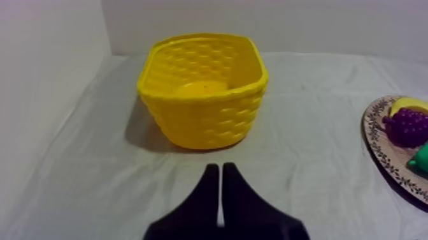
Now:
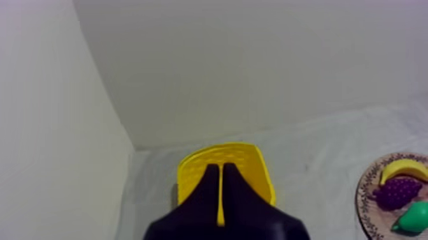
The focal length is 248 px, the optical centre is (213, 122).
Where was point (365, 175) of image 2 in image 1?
[372, 106]
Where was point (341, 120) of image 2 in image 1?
[344, 60]
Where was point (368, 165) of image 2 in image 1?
[374, 98]
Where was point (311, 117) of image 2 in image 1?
[311, 50]
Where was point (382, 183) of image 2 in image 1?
[392, 116]
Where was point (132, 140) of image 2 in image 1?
[111, 43]
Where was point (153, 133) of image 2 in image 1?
[135, 35]
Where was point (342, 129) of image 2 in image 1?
[345, 67]
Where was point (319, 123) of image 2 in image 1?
[319, 57]
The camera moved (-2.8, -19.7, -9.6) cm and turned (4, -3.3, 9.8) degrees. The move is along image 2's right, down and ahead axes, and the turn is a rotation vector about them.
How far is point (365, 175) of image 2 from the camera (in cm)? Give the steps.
Same point in image 1: (372, 106)
Lens distortion: too large to triangulate
Depth ≈ 52.6 cm
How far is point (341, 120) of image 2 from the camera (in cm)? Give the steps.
Same point in image 1: (344, 60)
Lens distortion: too large to triangulate
Depth ≈ 71.8 cm
